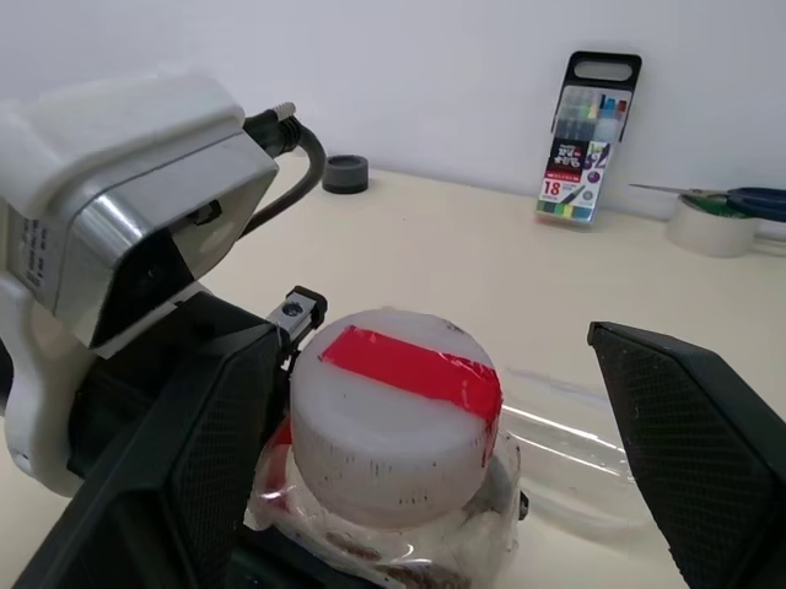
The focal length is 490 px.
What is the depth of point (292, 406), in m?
0.100
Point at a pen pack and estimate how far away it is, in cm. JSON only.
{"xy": [598, 85], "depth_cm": 56.9}
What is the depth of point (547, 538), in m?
0.228
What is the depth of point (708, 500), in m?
0.066
